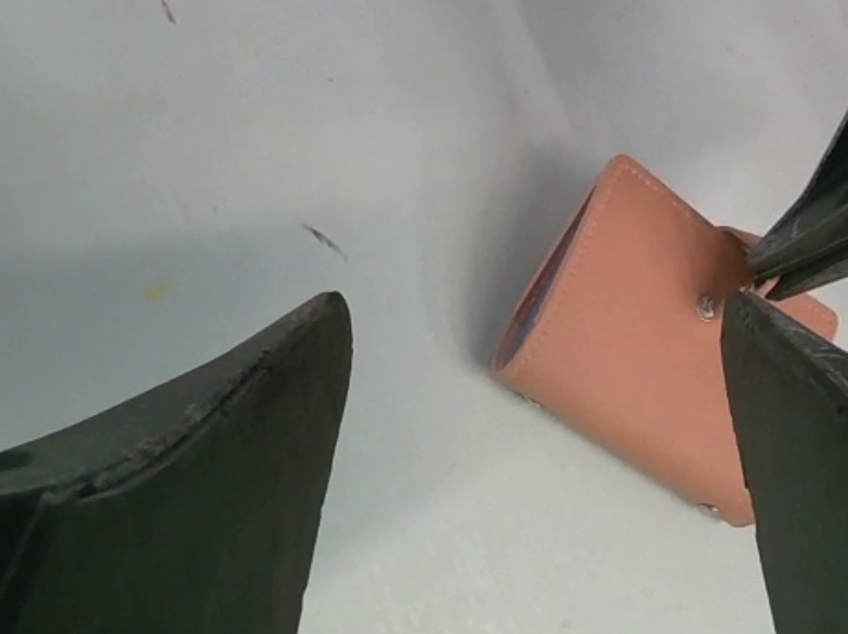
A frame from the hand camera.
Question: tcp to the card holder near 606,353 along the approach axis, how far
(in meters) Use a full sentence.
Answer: The axial distance from the jaws to the card holder near 606,353 is 0.030 m.

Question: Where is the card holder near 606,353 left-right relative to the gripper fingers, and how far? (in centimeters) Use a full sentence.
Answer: The off-center distance of the card holder near 606,353 from the gripper centerline is 1.9 cm to the right.

